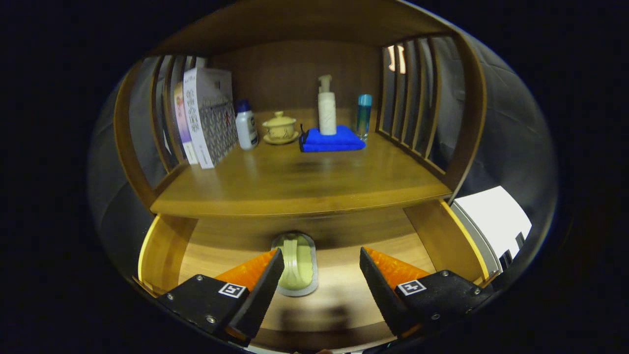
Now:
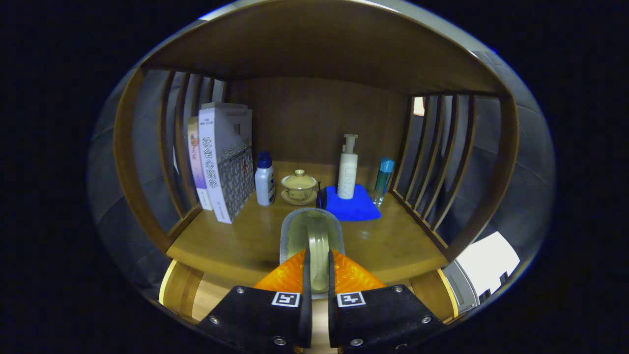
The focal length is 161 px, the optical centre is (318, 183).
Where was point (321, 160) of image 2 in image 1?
[301, 106]
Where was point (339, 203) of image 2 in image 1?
[321, 137]
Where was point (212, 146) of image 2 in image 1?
[194, 95]
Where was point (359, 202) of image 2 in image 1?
[342, 135]
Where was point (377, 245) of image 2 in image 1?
[363, 169]
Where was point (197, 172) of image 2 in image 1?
[182, 127]
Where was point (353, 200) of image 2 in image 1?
[336, 135]
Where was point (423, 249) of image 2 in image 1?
[418, 175]
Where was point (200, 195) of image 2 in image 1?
[186, 150]
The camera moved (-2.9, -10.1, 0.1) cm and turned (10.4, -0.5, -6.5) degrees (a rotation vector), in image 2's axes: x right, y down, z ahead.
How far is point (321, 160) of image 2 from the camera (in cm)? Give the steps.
Match in image 1: (301, 106)
Lens distortion: too large to triangulate
Estimated depth: about 44.7 cm
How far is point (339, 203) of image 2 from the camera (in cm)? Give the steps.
Match in image 1: (321, 137)
Lens distortion: too large to triangulate
Estimated depth: about 36.4 cm
